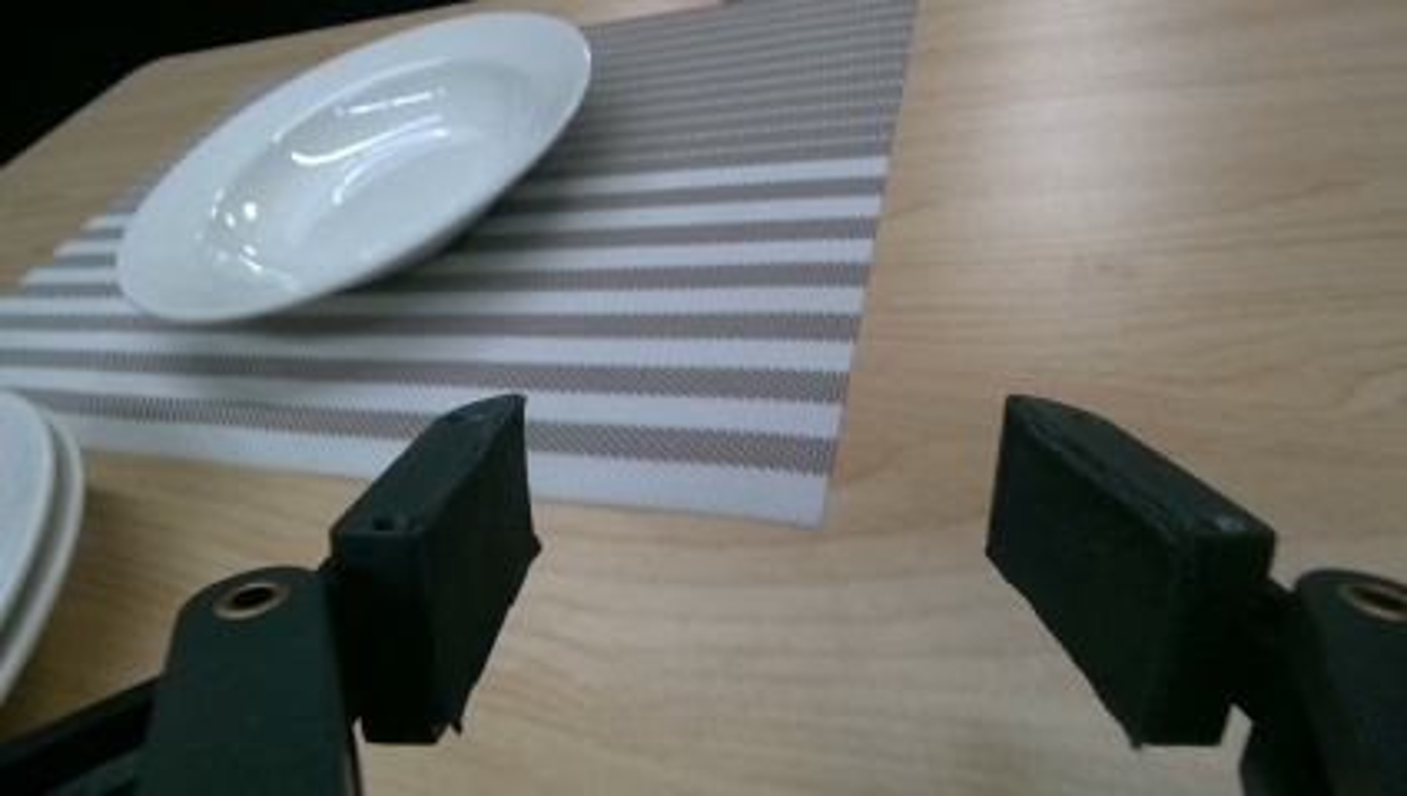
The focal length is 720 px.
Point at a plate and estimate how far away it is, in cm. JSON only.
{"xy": [350, 174], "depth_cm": 35.0}
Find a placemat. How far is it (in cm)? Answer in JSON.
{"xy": [642, 296], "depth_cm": 24.6}
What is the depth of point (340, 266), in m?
0.308
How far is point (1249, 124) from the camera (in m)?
0.221
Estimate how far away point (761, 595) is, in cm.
16.8
